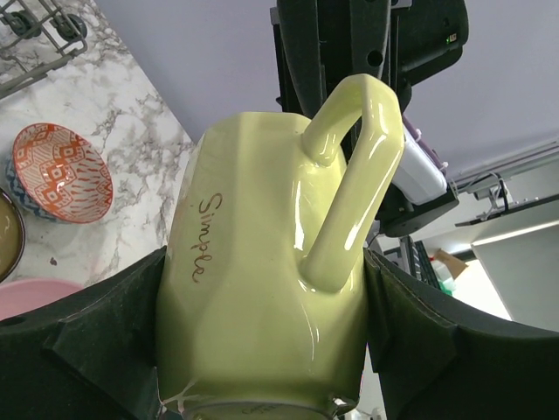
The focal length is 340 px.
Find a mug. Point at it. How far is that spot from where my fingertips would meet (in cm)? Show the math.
Where the fingertips would meet: pixel (266, 257), depth ≈ 14.9 cm
Mug: pixel (260, 325), depth ≈ 10.2 cm
Ahead = object depth − fingertip depth = 10.2 − 14.9 = -4.7 cm
Right of the fingertips ≈ 0.0 cm
Down from the fingertips ≈ 1.5 cm
Total distance = √(ahead² + right² + down²) = √((-4.7)² + 0.0² + 1.5²) = 4.9 cm
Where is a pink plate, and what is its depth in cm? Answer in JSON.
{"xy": [24, 295], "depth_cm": 28.3}
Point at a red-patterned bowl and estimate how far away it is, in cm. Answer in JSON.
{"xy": [65, 177], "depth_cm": 41.9}
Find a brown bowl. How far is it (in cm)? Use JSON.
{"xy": [12, 227], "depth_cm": 30.4}
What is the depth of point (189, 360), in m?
0.10
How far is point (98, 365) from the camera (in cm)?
8.2
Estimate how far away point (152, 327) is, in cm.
11.5
